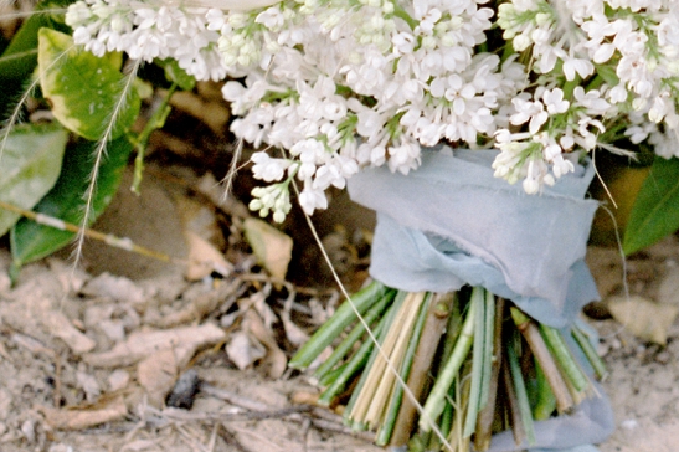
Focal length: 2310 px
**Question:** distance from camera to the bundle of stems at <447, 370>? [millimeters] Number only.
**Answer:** 748

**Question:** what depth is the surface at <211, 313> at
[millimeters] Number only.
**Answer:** 810

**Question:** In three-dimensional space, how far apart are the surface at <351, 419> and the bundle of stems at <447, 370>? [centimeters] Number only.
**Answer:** 3.6

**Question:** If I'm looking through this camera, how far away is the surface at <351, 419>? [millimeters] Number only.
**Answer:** 754

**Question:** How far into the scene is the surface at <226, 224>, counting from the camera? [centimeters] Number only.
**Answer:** 83.7

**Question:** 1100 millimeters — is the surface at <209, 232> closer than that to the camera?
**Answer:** yes

